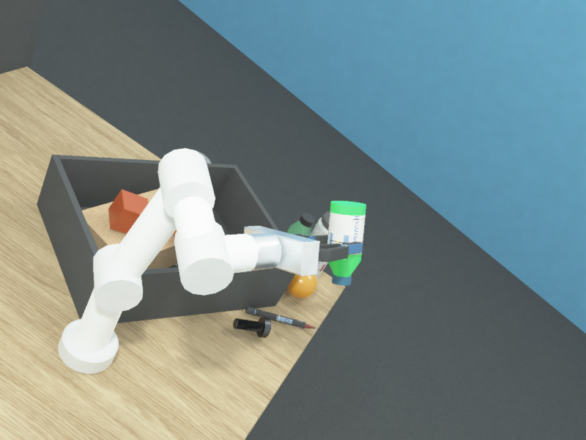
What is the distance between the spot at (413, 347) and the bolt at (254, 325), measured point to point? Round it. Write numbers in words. Six feet.
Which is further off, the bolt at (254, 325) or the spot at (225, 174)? The spot at (225, 174).
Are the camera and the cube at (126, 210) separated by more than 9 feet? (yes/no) No.
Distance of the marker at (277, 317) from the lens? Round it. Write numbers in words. Four feet.
